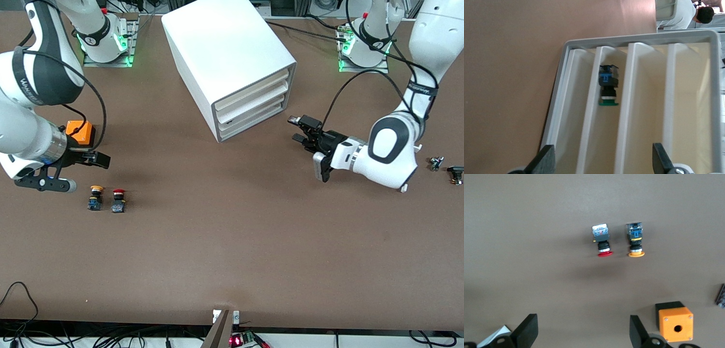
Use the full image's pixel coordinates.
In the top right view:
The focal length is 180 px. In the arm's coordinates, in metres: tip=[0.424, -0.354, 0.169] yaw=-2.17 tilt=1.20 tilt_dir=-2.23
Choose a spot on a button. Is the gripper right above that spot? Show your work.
Button: pixel (607, 86)
Going straight down, the gripper lands at: (477, 124)
Gap right in the image ≈ 0.174 m
Gap up in the image ≈ 0.024 m
Image right, in the arm's axes = (cos(yaw), sin(yaw)) = (cos(-2.17), sin(-2.17)) = (-0.564, -0.826)
Image up, in the arm's axes = (-sin(yaw), cos(yaw)) = (0.826, -0.564)
Move = gap right × image right + gap up × image up = 0.174 × (-0.564, -0.826) + 0.024 × (0.826, -0.564) = (-0.078, -0.157) m
Goal = tip + move = (0.424, -0.354) + (-0.078, -0.157) = (0.346, -0.511) m
Distance to move = √((-0.078)² + (-0.157)²) = 0.175 m
Lined up (within 0.02 m)? 0.175 ≥ 0.02, so no
